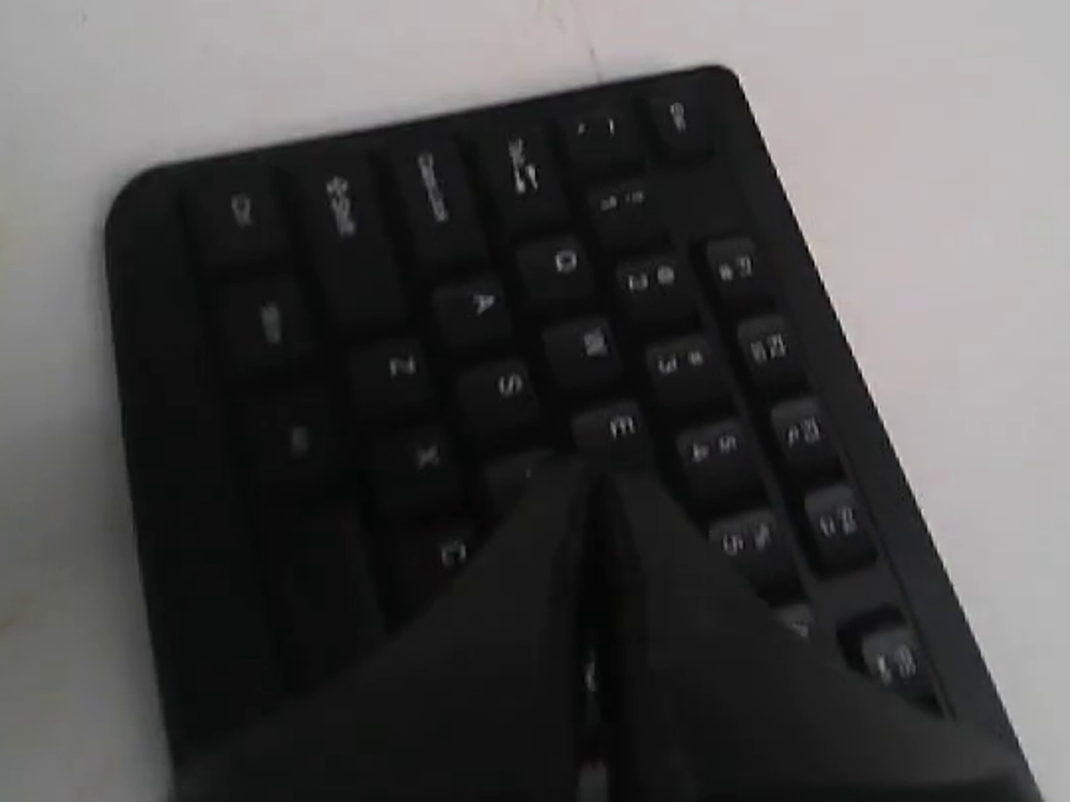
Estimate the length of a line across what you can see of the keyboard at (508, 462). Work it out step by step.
Real span: about 14.2 cm
Endpoints: (135, 521), (873, 405)
Span in pixels = sqrt((873 - 135)^2 + (521 - 405)^2) = 747 px
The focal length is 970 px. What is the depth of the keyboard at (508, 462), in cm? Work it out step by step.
Distance from the camera = focal length * real span / span in pixels = 970 * 14.2 / 747 = 18.4 cm
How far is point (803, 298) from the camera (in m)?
0.206
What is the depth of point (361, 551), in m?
0.173
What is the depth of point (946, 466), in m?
0.223
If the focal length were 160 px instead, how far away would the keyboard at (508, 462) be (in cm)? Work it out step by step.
Distance from the camera = focal length * real span / span in pixels = 160 * 14.2 / 747 = 3.0 cm
